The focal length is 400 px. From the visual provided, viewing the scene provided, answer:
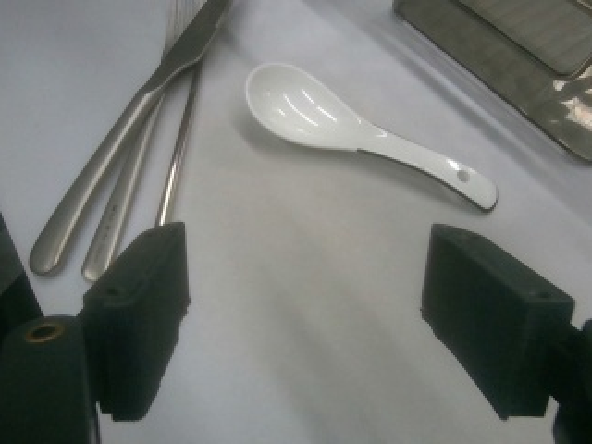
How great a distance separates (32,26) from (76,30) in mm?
32

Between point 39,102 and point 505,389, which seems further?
point 39,102

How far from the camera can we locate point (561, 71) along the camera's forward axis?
0.19 metres

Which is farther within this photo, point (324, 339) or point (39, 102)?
point (39, 102)

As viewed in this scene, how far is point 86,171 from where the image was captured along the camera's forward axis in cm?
19.7

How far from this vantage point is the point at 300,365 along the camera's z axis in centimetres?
16.6

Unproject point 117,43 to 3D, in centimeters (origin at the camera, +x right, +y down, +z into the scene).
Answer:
(-11.3, -11.3, 24.5)

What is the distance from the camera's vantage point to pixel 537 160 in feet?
0.69

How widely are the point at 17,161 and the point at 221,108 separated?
0.11m

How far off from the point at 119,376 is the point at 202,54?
201mm

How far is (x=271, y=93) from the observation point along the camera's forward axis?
20.9cm

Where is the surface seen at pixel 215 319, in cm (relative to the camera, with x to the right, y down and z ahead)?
(-3.5, 4.2, 17.4)

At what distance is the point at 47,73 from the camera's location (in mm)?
235

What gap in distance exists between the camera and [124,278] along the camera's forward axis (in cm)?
7.3

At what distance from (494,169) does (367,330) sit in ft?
0.35

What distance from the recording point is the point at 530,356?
70mm

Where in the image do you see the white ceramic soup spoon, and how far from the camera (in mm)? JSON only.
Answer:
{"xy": [341, 124], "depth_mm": 209}

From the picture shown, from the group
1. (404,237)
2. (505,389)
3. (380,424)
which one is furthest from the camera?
(404,237)
